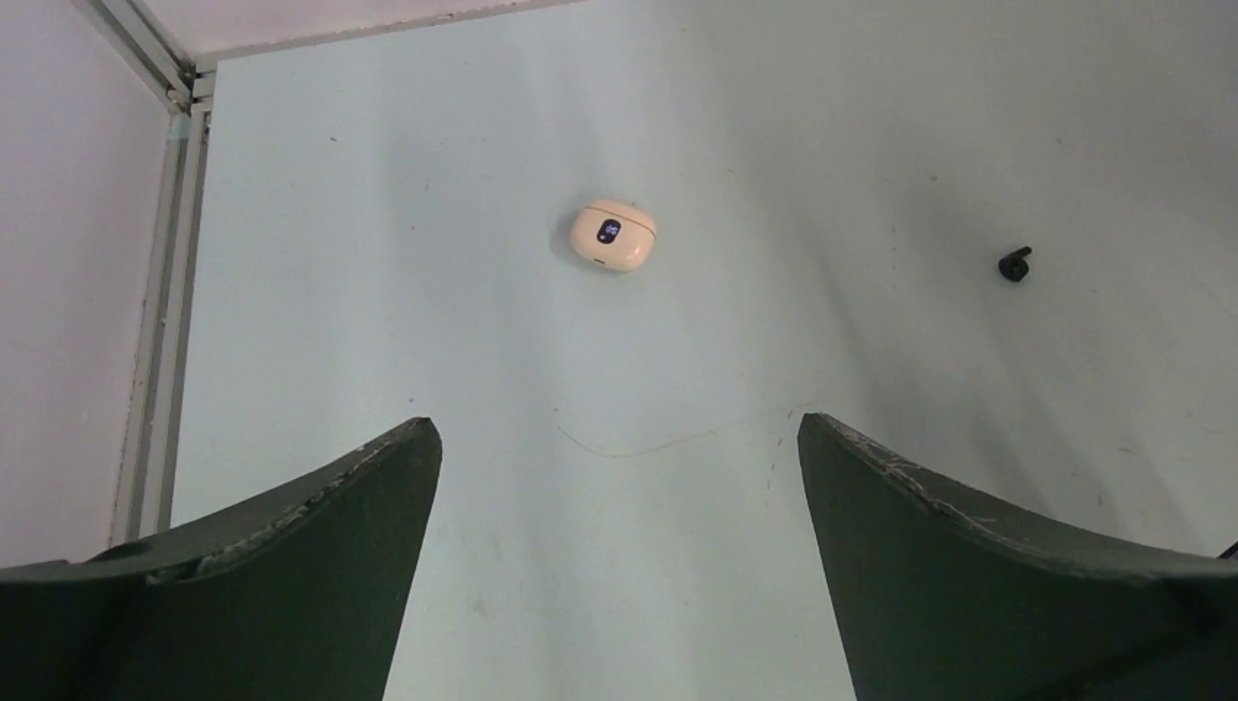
- Before I do anything, I need to know how wide the cream charging case is. Measure in meters. A rough figure will do.
- 0.05 m
- Work out how far the black earbud at (1012,266) is from the cream charging case at (616,230). Measure in meters. A rough figure will do.
- 0.26 m
